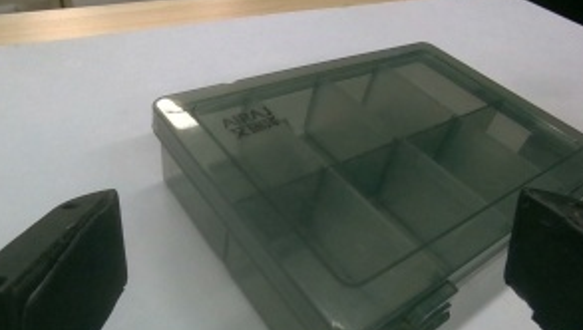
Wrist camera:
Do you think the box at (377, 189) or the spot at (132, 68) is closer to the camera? the box at (377, 189)
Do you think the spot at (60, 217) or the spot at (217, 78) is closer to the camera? the spot at (60, 217)
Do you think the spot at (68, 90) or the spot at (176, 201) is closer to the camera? the spot at (176, 201)
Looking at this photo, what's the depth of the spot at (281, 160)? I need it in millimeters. 182 mm
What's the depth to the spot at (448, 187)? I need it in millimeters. 198 mm
